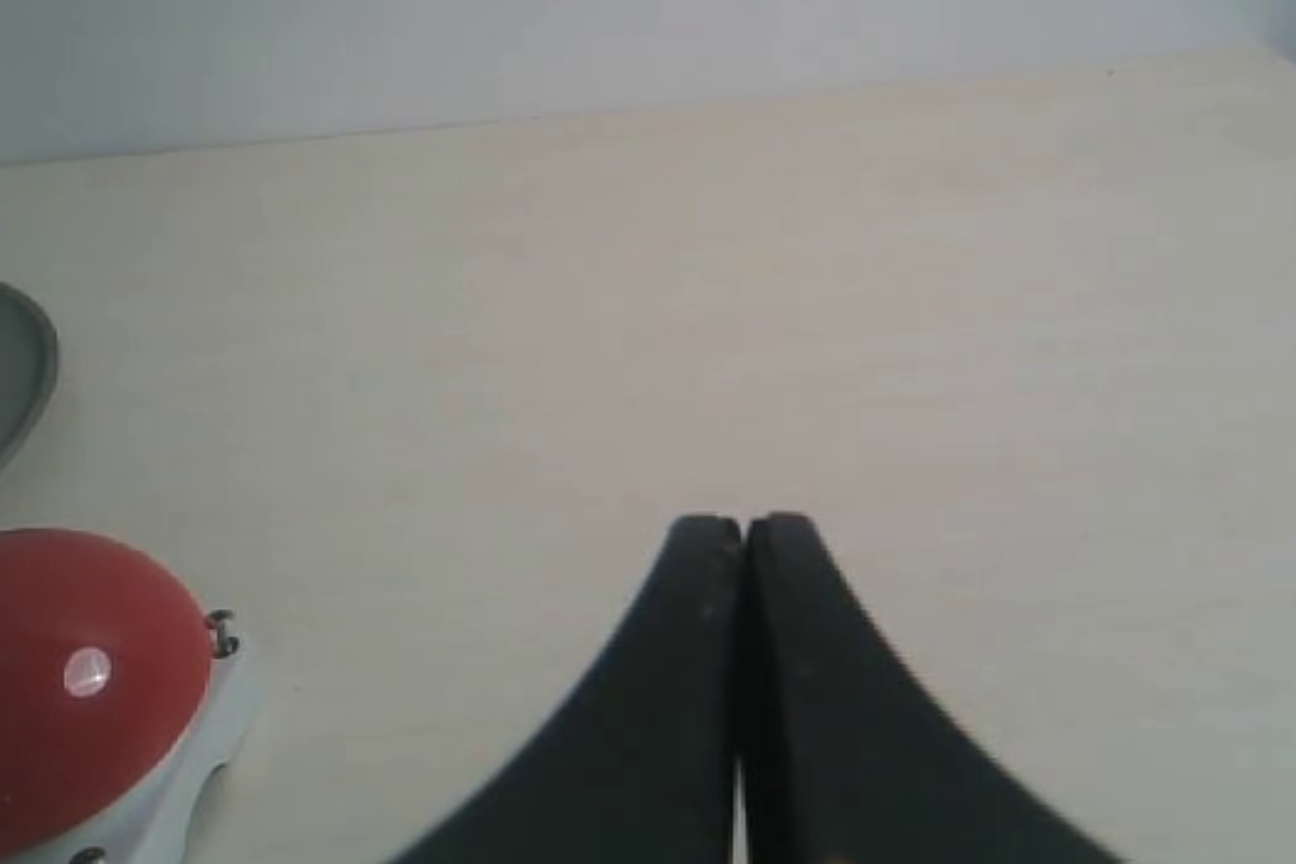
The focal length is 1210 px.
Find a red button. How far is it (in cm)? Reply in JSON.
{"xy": [80, 645], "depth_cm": 29.9}
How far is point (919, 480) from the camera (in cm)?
42.4
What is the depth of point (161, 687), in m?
0.30
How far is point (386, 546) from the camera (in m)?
0.40
